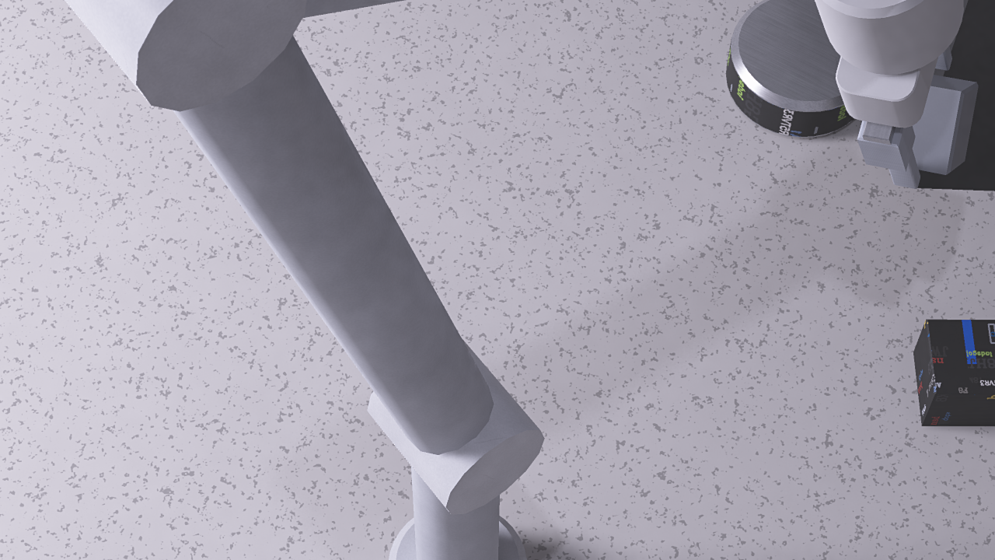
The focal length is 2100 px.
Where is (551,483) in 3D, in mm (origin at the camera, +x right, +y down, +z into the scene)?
(29, 108, 1114)

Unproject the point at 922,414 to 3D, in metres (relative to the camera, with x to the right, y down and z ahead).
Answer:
(0.229, 0.072, 1.131)

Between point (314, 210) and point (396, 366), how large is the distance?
0.465 ft

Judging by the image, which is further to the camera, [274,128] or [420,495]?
[420,495]

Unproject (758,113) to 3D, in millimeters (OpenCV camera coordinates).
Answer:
(151, -96, 1218)

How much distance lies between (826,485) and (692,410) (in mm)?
82

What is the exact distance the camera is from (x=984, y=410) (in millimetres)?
1116

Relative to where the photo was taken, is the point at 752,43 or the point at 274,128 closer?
the point at 274,128

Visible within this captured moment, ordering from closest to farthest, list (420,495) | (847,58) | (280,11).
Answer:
(280,11) → (847,58) → (420,495)

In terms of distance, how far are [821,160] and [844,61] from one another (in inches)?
12.80

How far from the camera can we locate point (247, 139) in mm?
608

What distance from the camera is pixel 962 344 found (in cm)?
111.5

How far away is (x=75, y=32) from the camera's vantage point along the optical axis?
1260 millimetres

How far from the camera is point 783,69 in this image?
1.21 meters

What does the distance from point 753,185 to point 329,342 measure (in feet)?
0.86

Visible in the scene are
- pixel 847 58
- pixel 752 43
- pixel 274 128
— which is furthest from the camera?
pixel 752 43

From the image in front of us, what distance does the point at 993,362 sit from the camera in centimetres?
111.0

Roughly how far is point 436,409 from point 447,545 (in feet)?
0.53

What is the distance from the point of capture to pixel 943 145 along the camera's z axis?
99.5 cm

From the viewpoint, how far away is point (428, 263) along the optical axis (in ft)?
3.88

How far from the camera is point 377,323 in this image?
748mm

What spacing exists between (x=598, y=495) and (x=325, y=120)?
20.19 inches

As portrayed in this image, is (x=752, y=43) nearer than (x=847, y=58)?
No
